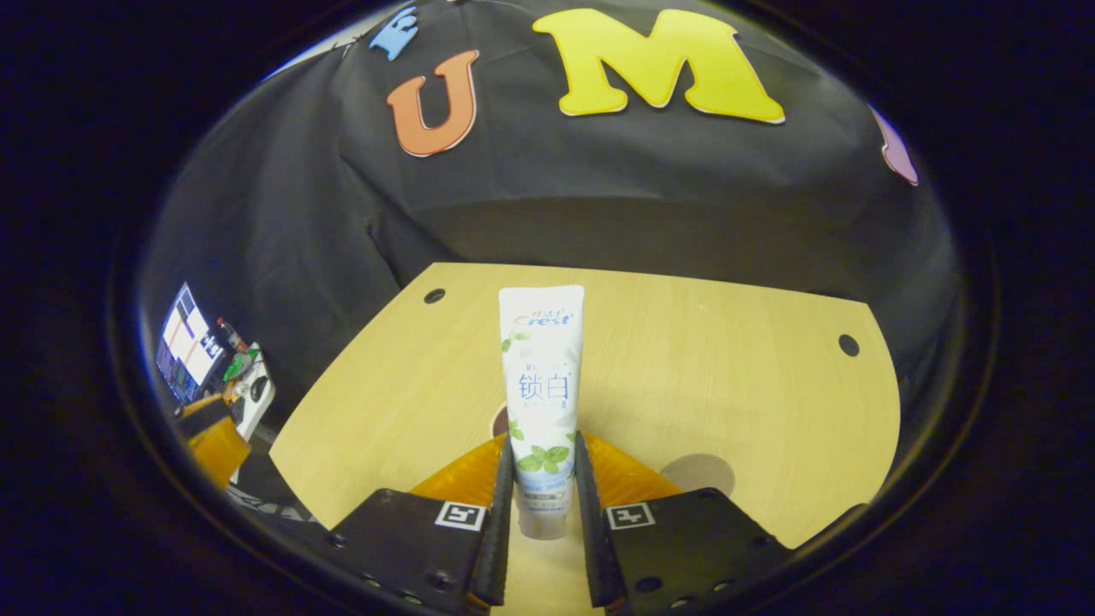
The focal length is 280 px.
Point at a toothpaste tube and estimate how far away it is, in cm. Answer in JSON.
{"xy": [541, 385], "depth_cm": 11.3}
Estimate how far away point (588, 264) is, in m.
0.541
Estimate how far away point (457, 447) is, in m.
0.294
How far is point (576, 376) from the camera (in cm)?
11.5
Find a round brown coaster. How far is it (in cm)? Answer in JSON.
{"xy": [700, 473], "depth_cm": 21.4}
